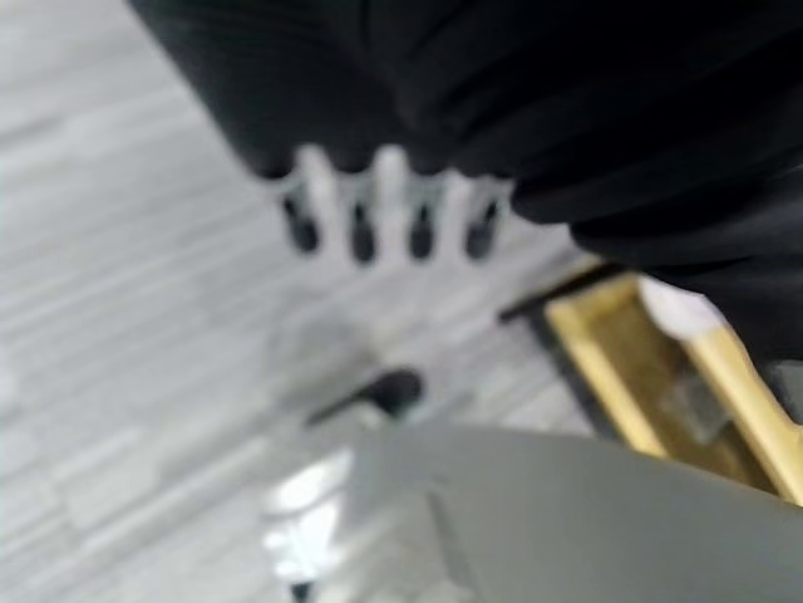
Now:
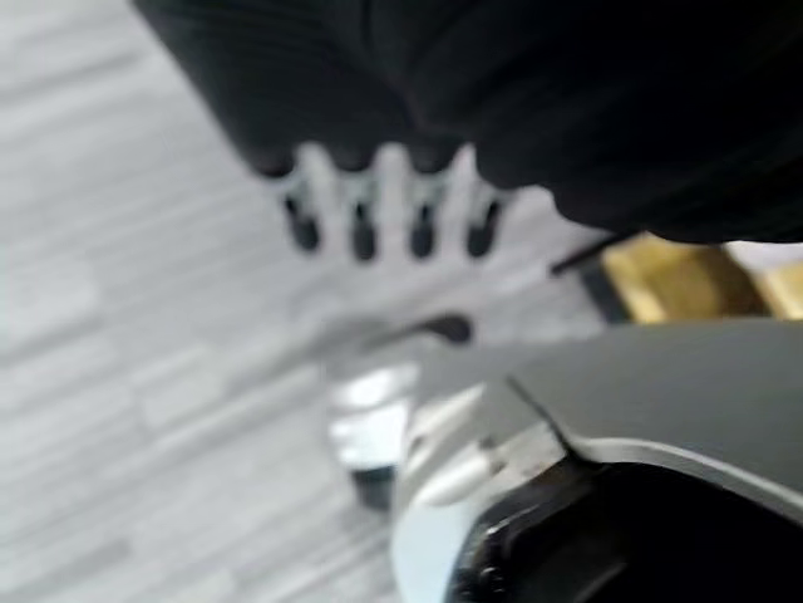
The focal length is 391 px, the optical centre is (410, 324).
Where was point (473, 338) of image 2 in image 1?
[426, 395]
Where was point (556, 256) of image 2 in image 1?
[503, 305]
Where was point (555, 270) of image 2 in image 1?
[503, 318]
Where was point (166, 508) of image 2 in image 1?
out of view
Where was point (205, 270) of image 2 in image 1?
[134, 347]
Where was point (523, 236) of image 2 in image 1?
[470, 286]
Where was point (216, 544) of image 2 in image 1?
out of view
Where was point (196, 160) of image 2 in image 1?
[123, 229]
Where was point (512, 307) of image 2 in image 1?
[463, 359]
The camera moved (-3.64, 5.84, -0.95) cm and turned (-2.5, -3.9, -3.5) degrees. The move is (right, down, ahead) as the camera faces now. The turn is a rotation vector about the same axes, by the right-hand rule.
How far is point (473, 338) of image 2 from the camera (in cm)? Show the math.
Same point in image 1: (426, 395)
Lens distortion: small
Corrected for the turn = (426, 395) rotated by (2.5, 3.9, 3.5) degrees = (449, 379)
Shift in y = 379 − 338 = 41 px
Pixels from centre = 379 − 324 = 55 px
Depth = (focal length × move down − pixels from centre × move ahead) / shift = (391 × 5.84 − 55 × (-0.95)) / 41 = (2283.44 − (-52.25)) / 41 = 2335.69 / 41 = 57.0 cm
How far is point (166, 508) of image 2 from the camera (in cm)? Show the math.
Same point in image 1: out of view, so can't triangulate
Depth by eye ≈ 46.2 cm
